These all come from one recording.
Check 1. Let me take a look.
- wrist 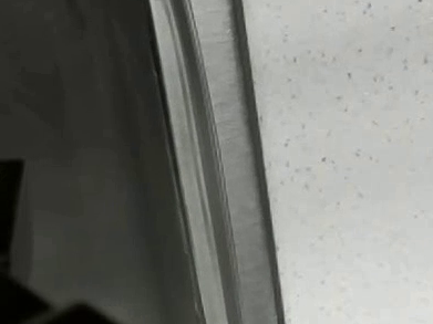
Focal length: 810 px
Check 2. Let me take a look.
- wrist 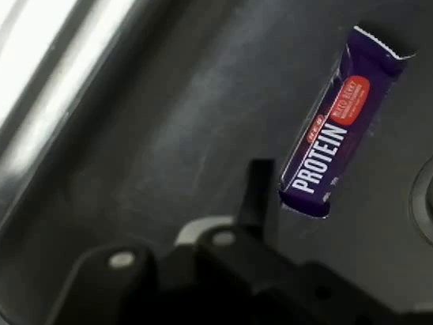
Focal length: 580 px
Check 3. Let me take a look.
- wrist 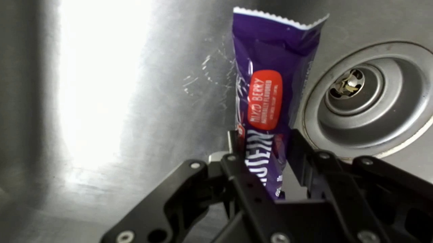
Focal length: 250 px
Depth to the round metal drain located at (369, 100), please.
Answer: Approx. 22.9 cm
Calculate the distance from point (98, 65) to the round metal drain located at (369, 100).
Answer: Approx. 22.9 cm
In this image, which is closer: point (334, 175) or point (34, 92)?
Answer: Point (334, 175)
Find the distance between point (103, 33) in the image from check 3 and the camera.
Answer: Approx. 15.9 cm
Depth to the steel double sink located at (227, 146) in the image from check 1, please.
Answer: Approx. 48.4 cm
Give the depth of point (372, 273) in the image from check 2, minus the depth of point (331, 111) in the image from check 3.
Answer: 24.5 cm
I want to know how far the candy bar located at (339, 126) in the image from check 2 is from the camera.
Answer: Approx. 40.0 cm
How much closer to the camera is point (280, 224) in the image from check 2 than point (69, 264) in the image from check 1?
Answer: 18.3 cm
